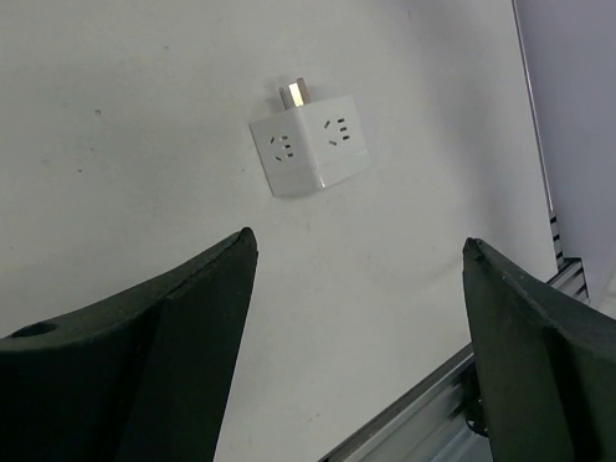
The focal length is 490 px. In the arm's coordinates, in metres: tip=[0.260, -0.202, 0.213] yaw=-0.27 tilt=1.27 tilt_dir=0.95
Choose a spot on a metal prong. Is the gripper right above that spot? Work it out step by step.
Metal prong: pixel (296, 92)
Spot straight below the gripper: (110, 268)
Offset right in the picture ~ 0.097 m
Offset up in the picture ~ 0.132 m
Picture right, in the arm's axes = (cos(yaw), sin(yaw)) = (cos(-0.27), sin(-0.27)) = (0.964, -0.267)
Picture up, in the arm's axes = (-sin(yaw), cos(yaw)) = (0.267, 0.964)
Move = offset right * picture right + offset up * picture up = 0.097 * (0.964, -0.267) + 0.132 * (0.267, 0.964) = (0.129, 0.101) m
Goal = tip + move = (0.260, -0.202) + (0.129, 0.101) = (0.389, -0.101) m
Length of the move = sqrt(0.129**2 + 0.101**2) = 0.164 m
Lined up (within 0.02 m)? 0.164 >= 0.02, so no
